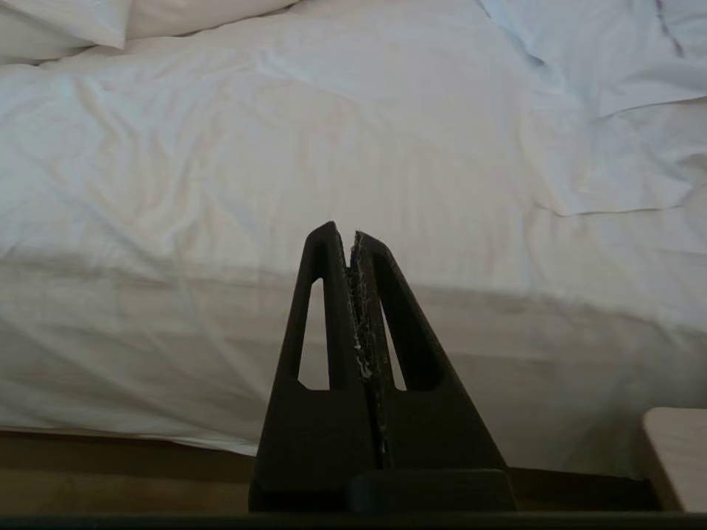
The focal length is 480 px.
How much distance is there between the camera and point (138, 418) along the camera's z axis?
44.2cm

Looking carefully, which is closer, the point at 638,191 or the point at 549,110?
the point at 638,191

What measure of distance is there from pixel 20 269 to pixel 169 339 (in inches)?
5.11

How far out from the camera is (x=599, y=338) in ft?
1.20

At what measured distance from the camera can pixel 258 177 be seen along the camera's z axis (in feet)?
1.30

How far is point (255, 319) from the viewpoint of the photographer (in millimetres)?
365

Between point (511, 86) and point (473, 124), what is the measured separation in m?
0.11

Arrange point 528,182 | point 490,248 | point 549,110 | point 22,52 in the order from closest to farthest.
point 490,248, point 528,182, point 549,110, point 22,52

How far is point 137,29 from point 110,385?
475 millimetres

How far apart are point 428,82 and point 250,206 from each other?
0.29 m

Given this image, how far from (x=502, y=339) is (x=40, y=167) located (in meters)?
0.41

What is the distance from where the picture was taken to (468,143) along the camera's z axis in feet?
1.45

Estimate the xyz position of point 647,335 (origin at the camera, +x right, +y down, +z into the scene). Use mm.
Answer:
(212, 51, 364)

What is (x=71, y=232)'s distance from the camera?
0.36 meters

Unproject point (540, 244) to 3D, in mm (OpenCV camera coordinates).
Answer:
(138, -15, 369)

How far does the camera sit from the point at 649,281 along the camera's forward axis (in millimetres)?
365

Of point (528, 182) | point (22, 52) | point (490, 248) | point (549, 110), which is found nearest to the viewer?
point (490, 248)

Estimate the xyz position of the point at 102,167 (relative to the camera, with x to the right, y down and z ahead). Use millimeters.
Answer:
(-219, -85, 397)

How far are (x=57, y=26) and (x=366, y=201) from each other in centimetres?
45.9

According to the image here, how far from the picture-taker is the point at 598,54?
18.60 inches

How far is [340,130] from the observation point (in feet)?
1.49

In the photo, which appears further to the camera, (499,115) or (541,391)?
(499,115)

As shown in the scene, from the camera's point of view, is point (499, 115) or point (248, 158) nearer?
point (248, 158)
